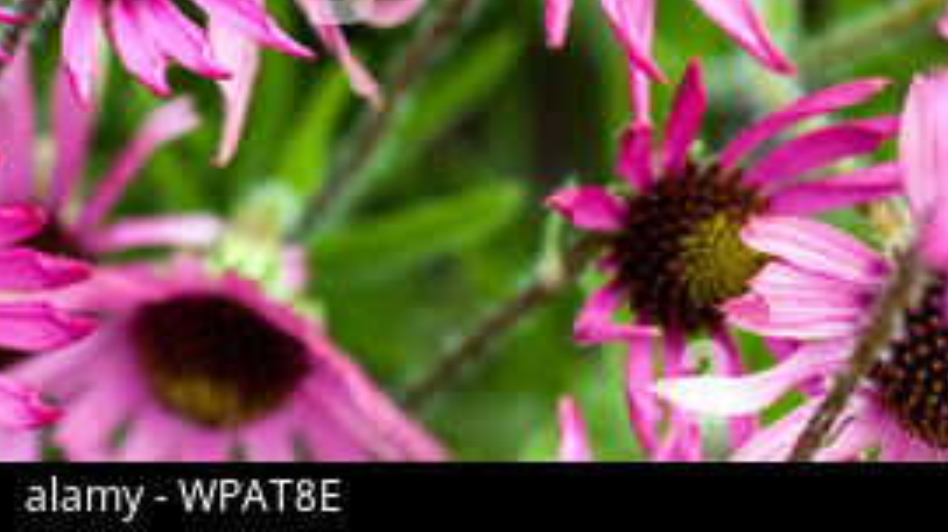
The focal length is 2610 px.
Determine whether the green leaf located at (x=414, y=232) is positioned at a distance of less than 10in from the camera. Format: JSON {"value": false}
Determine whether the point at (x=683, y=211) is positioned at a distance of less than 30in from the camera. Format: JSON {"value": true}
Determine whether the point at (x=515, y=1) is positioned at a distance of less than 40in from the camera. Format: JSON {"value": true}
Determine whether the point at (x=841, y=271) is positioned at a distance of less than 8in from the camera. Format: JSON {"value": false}
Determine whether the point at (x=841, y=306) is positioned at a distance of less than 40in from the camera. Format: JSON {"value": true}
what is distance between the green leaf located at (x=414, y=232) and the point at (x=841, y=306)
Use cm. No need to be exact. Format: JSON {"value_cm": 13}
